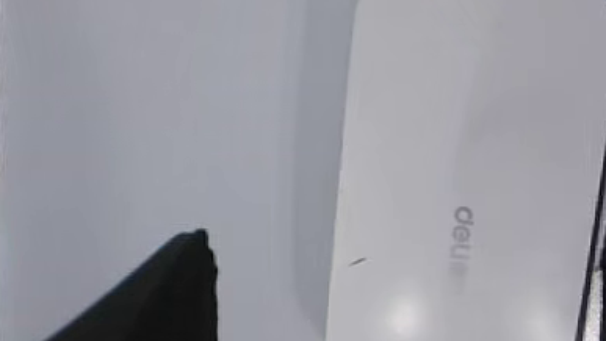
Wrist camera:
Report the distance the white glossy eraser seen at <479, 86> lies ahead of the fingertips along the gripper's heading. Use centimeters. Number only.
7.4
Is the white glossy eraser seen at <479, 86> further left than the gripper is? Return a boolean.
False
